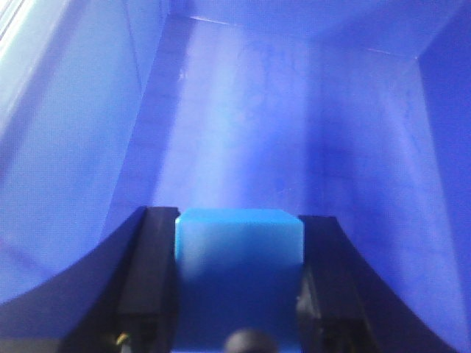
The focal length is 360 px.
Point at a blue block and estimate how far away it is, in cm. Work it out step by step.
Pixel: (239, 257)
Edge pixels: (178, 279), (300, 281)
Size in the image = √((300 − 178)² + (281 − 279)²) = 122 px
Actual size ≈ 3.1 cm
Distance from the camera = focal length × actual size ÷ size in the image = 360 × 3.1 ÷ 122 = 9.1 cm
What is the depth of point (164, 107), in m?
0.37
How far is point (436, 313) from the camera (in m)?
0.30
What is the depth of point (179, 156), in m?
0.34
